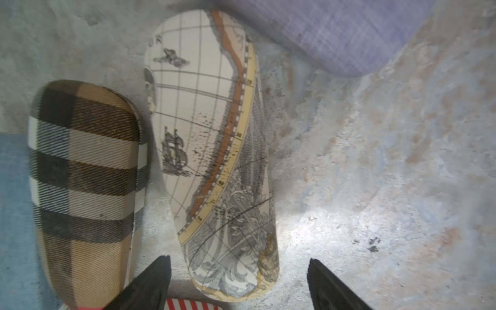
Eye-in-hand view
Question: Relative to the gripper, how far over to the left or right is the plaid case at (86, 174)? No need to be exact. Tell me briefly.
Answer: Close to 87 mm left.

Question: From the fingertips, how would one move along the gripper's axes to arrive at the map-print case at (209, 133)? No need to be exact. Tell me briefly.
Answer: That's 14 mm left, 63 mm up and 14 mm forward.

Question: how far forward along the gripper's axis is the lilac case at (335, 35) relative to the finger tips
No need to be exact. Tell me briefly.
Answer: About 35 mm, forward only.

Question: What is the lateral distance, with direction, from the gripper tips to the lilac case at (335, 35)? No need to be exact. Tell me briefly.
Answer: Something like 44 mm right.

Question: Could you estimate how far the plaid case at (86, 174) is from the camera? No need to be exact. Tell me briefly.
Answer: Approximately 97 mm.

